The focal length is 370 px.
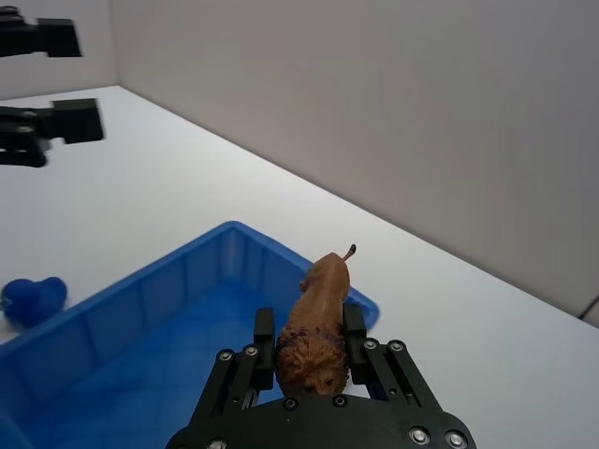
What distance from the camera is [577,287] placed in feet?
1.436

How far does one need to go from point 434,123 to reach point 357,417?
434 mm

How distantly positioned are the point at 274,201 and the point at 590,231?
0.394 metres

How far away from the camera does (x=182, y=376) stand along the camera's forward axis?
31.1 cm

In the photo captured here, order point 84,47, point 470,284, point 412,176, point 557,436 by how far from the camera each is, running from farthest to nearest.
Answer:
point 84,47
point 412,176
point 470,284
point 557,436

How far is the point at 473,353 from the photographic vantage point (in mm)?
381

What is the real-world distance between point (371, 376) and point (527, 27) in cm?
40.5

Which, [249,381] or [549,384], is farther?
[549,384]

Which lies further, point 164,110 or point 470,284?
point 164,110

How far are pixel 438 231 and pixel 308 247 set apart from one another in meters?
0.190

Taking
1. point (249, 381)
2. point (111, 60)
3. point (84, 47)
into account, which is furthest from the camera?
point (111, 60)

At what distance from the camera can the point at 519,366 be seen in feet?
1.233

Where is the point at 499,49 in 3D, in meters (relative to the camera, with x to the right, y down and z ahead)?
(0.217, -0.190, 0.394)

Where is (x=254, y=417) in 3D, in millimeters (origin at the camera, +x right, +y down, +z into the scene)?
(-13, 56, 106)

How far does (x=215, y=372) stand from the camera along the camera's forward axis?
137 mm

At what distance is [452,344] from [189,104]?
635 millimetres

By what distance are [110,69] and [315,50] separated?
54.2 cm

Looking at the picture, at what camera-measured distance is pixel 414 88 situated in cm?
46.4

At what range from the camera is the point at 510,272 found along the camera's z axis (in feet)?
1.573

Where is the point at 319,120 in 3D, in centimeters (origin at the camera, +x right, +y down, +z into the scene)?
(3.3, -16.2, 56.9)

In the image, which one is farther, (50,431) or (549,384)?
(549,384)

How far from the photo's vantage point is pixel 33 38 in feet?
0.663

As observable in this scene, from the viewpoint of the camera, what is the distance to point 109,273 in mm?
401
